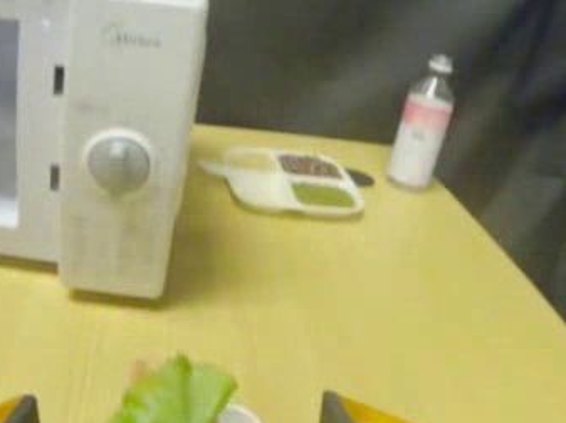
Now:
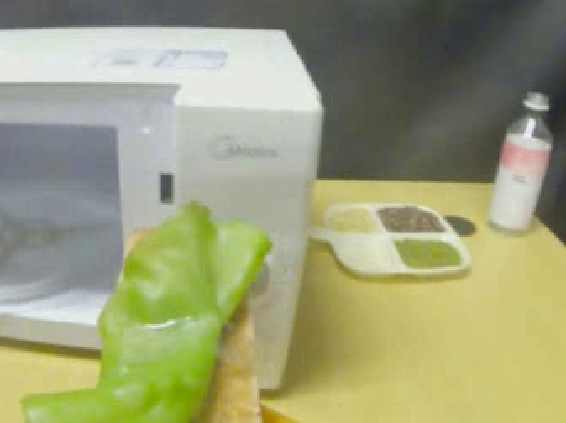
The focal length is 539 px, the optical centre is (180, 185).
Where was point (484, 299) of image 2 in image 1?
[377, 244]
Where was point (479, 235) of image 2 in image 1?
[377, 188]
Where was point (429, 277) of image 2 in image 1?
[321, 217]
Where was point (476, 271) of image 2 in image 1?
[369, 216]
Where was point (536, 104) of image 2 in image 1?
[440, 66]
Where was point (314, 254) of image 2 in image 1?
[209, 190]
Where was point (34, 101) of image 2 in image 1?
out of view
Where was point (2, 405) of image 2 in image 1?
out of view
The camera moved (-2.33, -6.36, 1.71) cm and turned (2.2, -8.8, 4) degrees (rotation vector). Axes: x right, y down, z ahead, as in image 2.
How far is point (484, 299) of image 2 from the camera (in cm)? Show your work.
Same point in image 1: (377, 244)
Lens distortion: too large to triangulate
Depth ≈ 49.9 cm
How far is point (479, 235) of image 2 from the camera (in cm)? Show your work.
Same point in image 1: (377, 188)
Lens distortion: too large to triangulate
Depth ≈ 62.3 cm
